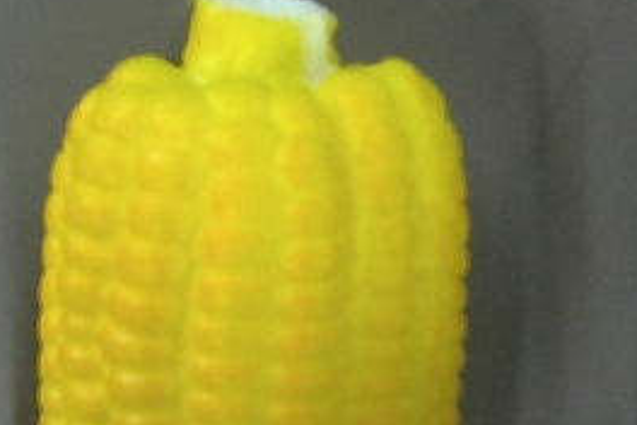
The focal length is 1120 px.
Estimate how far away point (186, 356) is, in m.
0.116
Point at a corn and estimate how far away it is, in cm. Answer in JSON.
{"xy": [256, 257], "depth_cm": 11.6}
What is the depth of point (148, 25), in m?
0.158
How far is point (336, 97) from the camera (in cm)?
12.1
